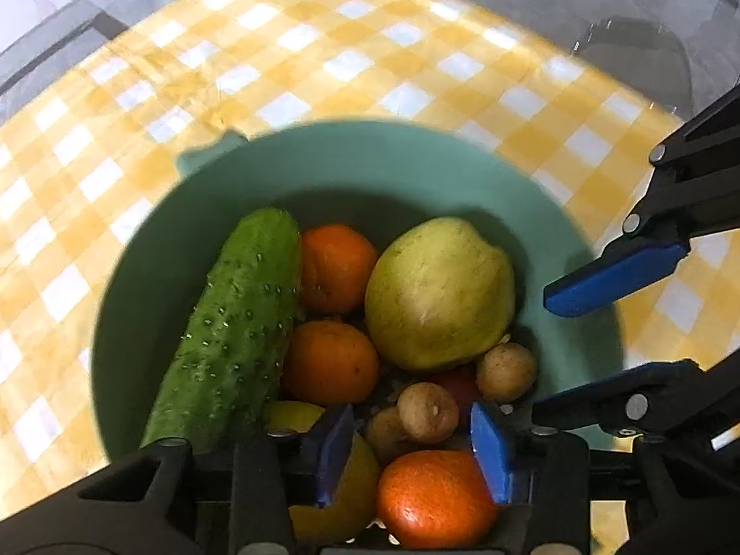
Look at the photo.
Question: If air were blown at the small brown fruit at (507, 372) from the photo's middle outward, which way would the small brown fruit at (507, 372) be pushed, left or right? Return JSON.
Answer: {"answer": "right"}

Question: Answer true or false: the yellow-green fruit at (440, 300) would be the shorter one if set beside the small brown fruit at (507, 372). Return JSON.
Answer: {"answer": "false"}

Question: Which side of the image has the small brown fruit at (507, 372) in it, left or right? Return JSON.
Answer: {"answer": "right"}

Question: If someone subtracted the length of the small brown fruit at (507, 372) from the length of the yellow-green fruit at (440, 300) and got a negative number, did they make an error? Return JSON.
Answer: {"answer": "yes"}

